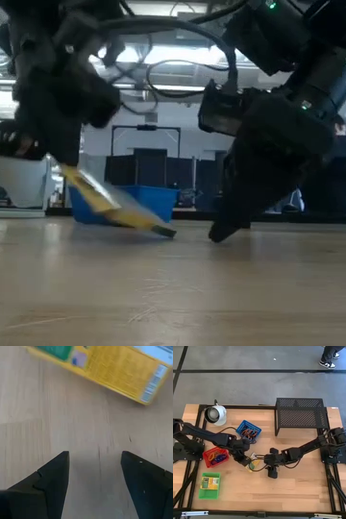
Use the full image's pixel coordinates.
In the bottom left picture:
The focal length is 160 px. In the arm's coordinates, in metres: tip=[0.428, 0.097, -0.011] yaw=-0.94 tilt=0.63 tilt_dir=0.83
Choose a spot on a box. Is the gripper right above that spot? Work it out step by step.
Box: at (122, 366)
Spot straight below the gripper: (98, 458)
Error right in the picture ≈ 0.018 m
Error up in the picture ≈ 0.056 m
Picture right, in the arm's axes = (cos(yaw), sin(yaw)) = (cos(-0.94), sin(-0.94)) = (0.590, -0.808)
Picture up, in the arm's axes = (-sin(yaw), cos(yaw)) = (0.808, 0.590)
Move = error right × picture right + error up × picture up = 0.018 × (0.590, -0.808) + 0.056 × (0.808, 0.590) = (0.056, 0.018) m
New position = tip + move = (0.428, 0.097) + (0.056, 0.018) = (0.484, 0.115) m
Length of the move = √(0.056² + 0.018²) = 0.059 m
Lined up (within 0.02 m)? 0.059 ≥ 0.02, so no
